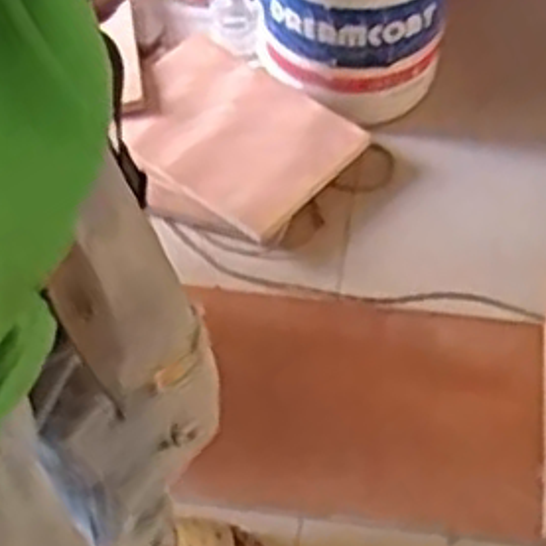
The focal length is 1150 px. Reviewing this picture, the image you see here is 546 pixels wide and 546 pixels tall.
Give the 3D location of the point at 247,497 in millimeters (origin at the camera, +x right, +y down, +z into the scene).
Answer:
(-29, 256, 1306)

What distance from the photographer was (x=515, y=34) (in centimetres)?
190.6

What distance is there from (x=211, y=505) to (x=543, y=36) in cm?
102.8

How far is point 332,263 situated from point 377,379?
19.5 centimetres

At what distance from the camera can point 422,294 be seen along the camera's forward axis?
1.512 m

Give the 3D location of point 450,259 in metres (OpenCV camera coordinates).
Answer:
(0.239, -0.019, 1.540)

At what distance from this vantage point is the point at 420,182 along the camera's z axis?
1.621 m

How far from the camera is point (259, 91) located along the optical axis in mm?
1661

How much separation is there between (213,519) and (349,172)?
0.586 metres

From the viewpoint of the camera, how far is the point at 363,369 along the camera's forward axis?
56.70 inches

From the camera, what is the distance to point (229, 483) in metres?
1.309

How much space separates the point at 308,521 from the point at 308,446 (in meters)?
0.087

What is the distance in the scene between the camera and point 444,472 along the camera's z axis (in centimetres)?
133.2

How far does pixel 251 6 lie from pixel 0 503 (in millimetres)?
1309

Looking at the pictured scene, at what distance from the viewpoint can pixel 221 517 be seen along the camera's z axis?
1288 mm

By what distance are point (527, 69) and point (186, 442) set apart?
117.3 cm

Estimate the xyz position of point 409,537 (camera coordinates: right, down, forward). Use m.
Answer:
(0.159, 0.309, 1.336)

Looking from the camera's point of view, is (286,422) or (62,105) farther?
(286,422)

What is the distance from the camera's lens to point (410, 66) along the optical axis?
5.439 ft
